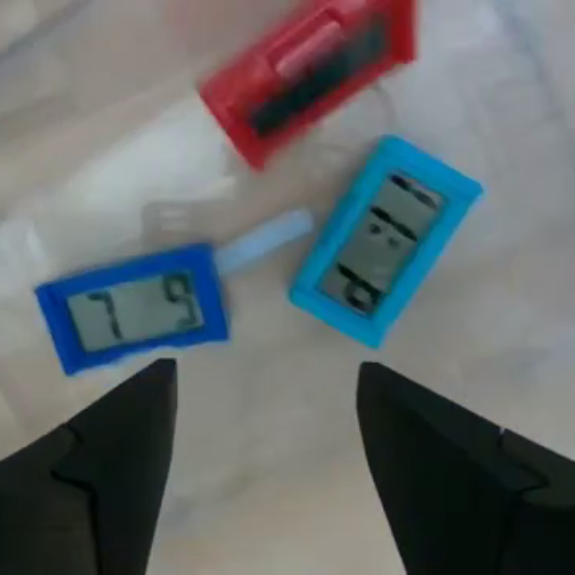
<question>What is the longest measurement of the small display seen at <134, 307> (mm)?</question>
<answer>Approximately 63 mm.</answer>
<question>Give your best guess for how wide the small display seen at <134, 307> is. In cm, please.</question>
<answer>It measures about 3.3 cm.</answer>
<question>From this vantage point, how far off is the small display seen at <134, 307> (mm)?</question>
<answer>The camera is 181 mm from the small display seen at <134, 307>.</answer>
